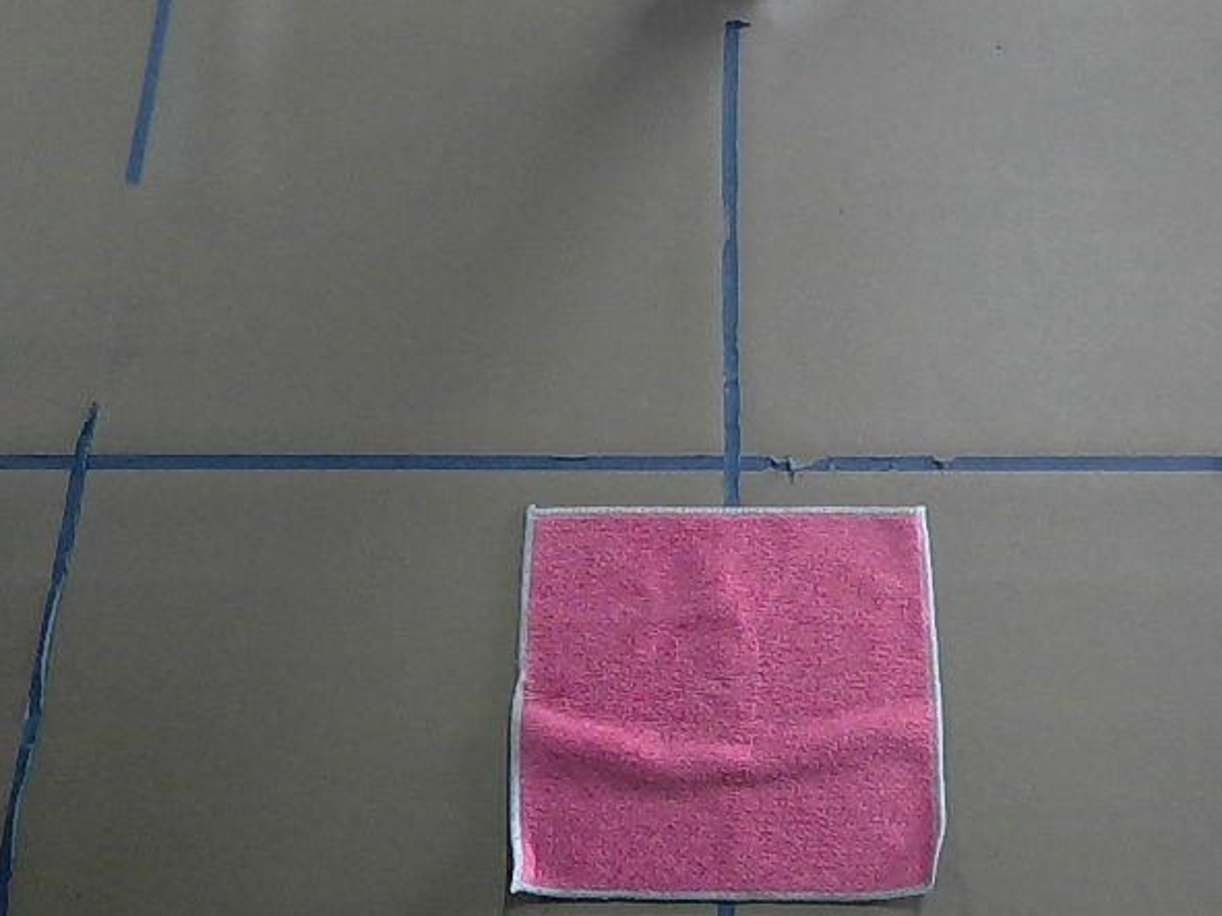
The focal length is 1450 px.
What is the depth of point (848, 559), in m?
0.873
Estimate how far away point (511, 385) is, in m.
0.917
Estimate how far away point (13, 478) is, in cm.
89.1
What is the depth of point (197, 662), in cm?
85.2
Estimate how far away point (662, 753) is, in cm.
82.0
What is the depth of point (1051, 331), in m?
0.933
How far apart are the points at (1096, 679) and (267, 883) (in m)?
0.486
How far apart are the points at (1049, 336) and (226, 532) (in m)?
0.531
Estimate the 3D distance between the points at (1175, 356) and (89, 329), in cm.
69.6
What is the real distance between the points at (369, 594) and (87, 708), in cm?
17.0
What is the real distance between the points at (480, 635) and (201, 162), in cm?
39.7
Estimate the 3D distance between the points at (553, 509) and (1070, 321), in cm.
35.5
